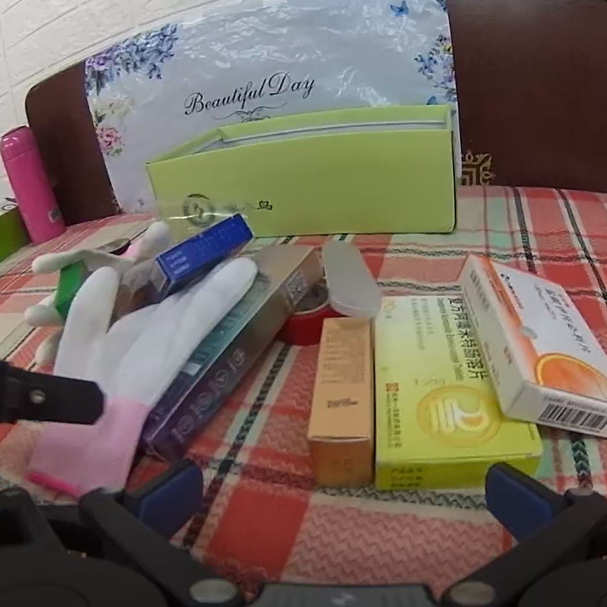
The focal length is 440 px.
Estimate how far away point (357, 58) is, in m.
0.405
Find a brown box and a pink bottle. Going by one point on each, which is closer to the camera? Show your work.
Brown box: pixel (342, 401), depth ≈ 17.7 cm
Pink bottle: pixel (44, 224), depth ≈ 56.4 cm
Depths: 17.7 < 56.4
Closer to the camera: brown box
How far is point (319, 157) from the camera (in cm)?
33.1
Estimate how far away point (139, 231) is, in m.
0.476
